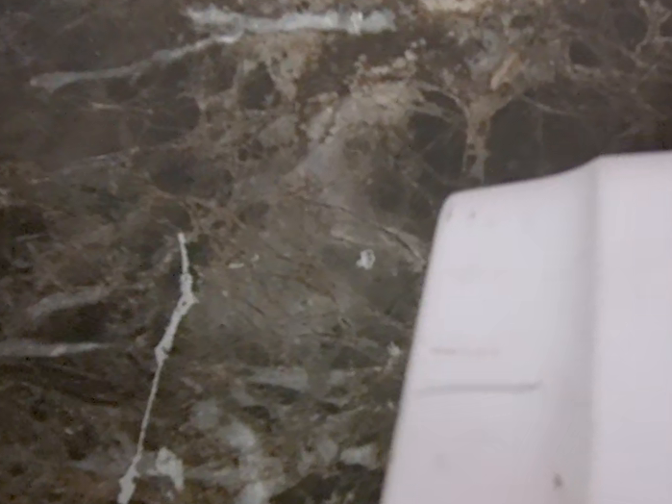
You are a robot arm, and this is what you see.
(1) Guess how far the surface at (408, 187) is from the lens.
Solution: 14.8 centimeters
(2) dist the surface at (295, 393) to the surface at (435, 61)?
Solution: 7.7 centimeters
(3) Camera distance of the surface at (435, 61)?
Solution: 15.2 centimeters
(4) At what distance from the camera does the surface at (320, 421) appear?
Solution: 14.3 centimeters
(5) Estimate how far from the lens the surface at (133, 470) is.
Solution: 15.1 centimeters
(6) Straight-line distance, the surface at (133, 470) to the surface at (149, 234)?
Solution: 4.8 centimeters
